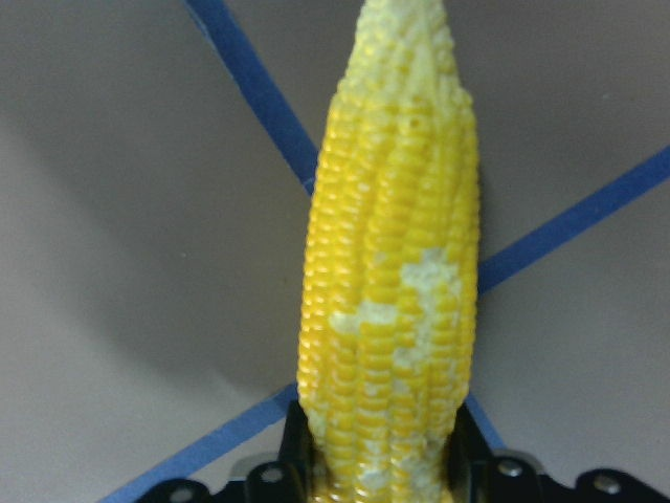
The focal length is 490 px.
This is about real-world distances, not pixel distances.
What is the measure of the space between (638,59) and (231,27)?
12.3 centimetres

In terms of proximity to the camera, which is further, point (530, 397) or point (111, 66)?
point (530, 397)

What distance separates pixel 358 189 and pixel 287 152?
41mm

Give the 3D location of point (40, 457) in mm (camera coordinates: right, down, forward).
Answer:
(-102, 70, 165)

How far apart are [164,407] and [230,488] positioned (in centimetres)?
6.9

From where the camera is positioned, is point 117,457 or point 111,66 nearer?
point 111,66

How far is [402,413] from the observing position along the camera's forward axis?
12.1 cm

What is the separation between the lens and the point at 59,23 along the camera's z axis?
134mm

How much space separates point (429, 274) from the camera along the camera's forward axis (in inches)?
4.59

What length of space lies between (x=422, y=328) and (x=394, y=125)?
0.160ft

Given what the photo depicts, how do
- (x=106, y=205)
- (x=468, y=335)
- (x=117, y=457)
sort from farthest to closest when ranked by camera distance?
(x=117, y=457) → (x=106, y=205) → (x=468, y=335)

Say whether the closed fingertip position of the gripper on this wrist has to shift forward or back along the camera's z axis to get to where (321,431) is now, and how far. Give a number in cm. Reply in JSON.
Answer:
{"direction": "back", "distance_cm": 3.4}

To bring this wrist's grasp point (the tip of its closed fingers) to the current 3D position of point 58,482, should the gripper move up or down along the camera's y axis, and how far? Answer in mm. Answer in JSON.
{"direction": "down", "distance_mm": 22}

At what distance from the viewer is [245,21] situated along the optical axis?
138mm

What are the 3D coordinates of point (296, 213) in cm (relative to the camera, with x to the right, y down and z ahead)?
(-1.3, -1.3, 15.2)

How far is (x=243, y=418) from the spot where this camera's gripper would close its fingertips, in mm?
46

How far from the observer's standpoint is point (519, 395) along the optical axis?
0.176m

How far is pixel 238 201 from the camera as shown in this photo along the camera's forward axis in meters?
0.150

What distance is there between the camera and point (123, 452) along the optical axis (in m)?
0.167

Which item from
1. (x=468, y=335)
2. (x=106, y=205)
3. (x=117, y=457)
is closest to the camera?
(x=468, y=335)

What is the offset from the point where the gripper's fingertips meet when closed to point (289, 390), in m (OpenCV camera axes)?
(-0.029, -0.010, 0.007)

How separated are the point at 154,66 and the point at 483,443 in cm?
13.5

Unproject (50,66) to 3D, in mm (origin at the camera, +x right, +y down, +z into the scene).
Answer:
(-81, -53, 136)

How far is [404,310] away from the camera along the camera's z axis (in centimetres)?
11.7

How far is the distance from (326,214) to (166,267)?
6.2 cm

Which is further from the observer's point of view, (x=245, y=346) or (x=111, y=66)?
(x=245, y=346)

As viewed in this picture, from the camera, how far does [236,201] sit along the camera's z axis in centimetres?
15.0
